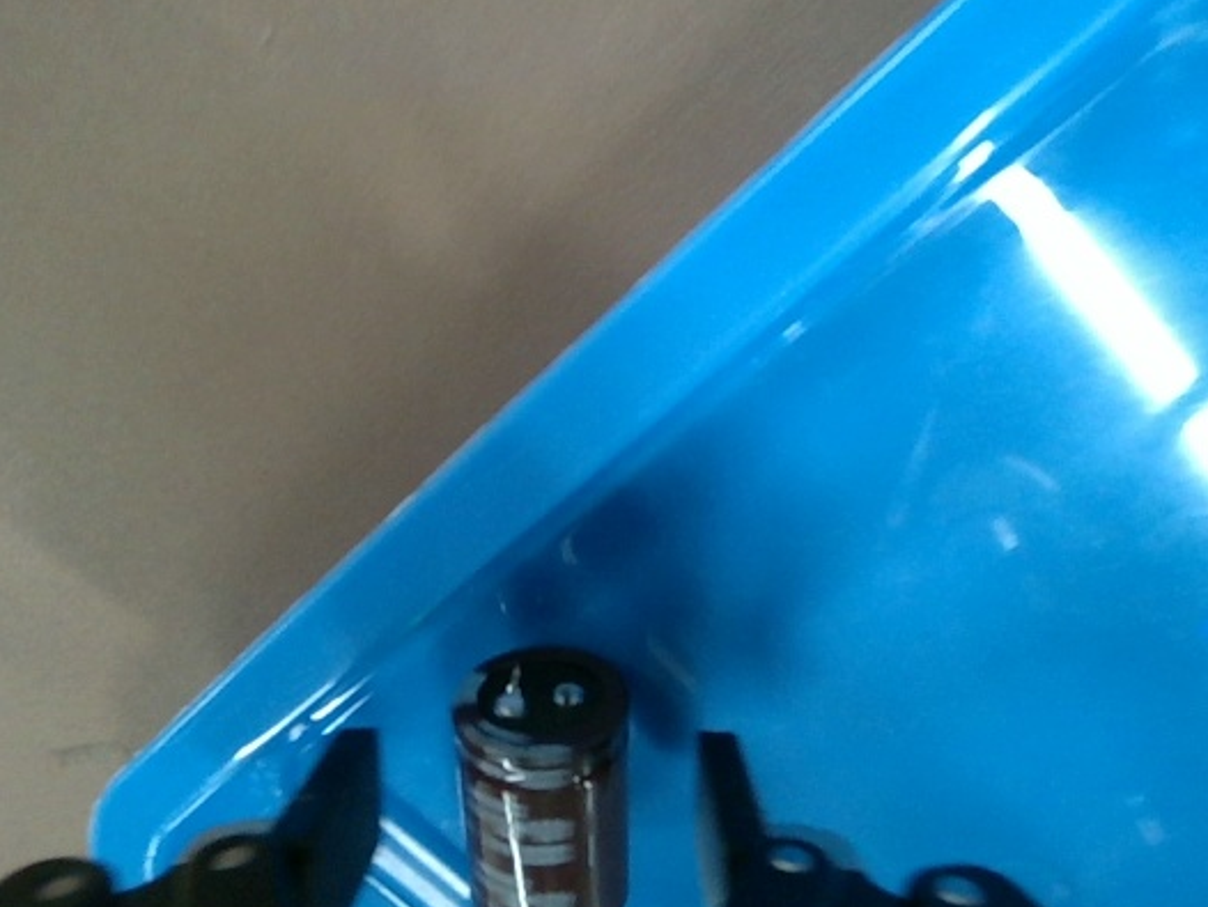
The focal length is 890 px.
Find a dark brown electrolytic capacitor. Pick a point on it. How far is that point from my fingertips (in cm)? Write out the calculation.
Where the fingertips would meet: at (534, 805), depth ≈ 16.4 cm
Dark brown electrolytic capacitor: at (543, 791), depth ≈ 12.9 cm
Ahead = object depth − fingertip depth = 12.9 − 16.4 = -3.5 cm
Right of the fingertips ≈ 0.3 cm
Down from the fingertips ≈ -1.5 cm
Straight-line distance = √(ahead² + right² + down²) = √((-3.5)² + 0.3² + (-1.5)²) = 3.8 cm
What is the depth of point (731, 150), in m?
0.128
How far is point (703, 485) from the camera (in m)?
0.144
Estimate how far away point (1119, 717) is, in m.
0.150
